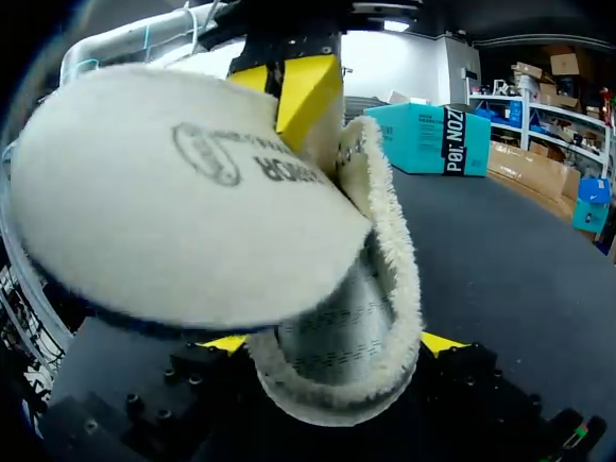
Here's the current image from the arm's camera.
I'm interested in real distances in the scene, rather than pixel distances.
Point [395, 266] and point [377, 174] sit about 4 centimeters from each other.
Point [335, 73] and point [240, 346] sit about 11 centimeters from each other.
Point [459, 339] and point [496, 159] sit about 87 centimeters from each other.
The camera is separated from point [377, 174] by 10 centimeters.
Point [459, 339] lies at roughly 10 centimeters from the camera.
